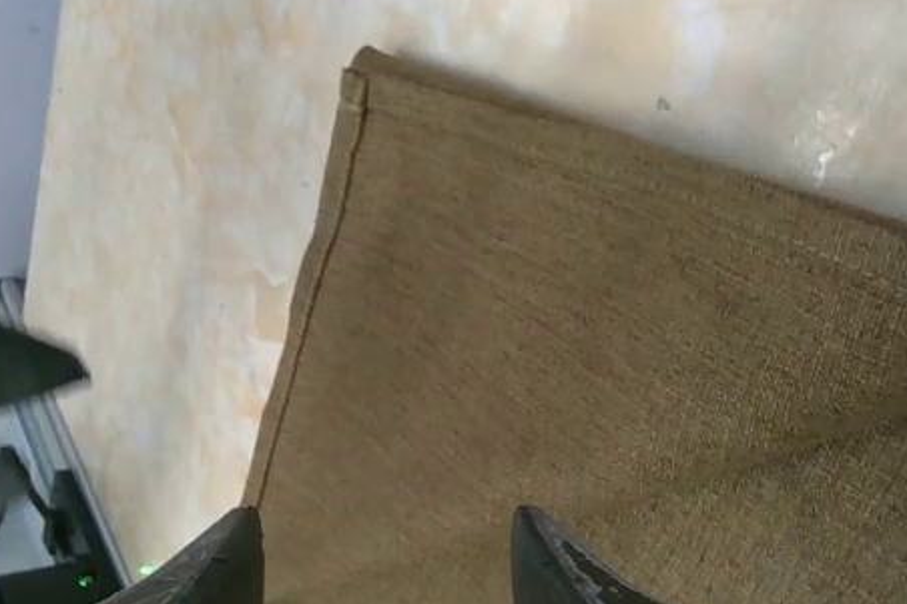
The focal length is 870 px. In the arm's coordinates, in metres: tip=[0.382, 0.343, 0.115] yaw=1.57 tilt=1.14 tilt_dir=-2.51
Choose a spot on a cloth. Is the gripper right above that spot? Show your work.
Cloth: pixel (867, 428)
Where the gripper would land: (689, 481)
Gap right in the image ≈ 0.042 m
Gap up in the image ≈ 0.015 m
Image right, in the arm's axes = (cos(yaw), sin(yaw)) = (cos(1.57), sin(1.57)) = (0.001, 1.000)
Image up, in the arm's axes = (-sin(yaw), cos(yaw)) = (-1.000, 0.001)
Move = gap right × image right + gap up × image up = 0.042 × (0.001, 1.000) + 0.015 × (-1.000, 0.001) = (-0.015, 0.042) m
Target = tip + move = (0.382, 0.343) + (-0.015, 0.042) = (0.367, 0.385) m
Length of the move = √((-0.015)² + 0.042²) = 0.045 m
Lined up (within 0.02 m)? 0.045 ≥ 0.02, so no
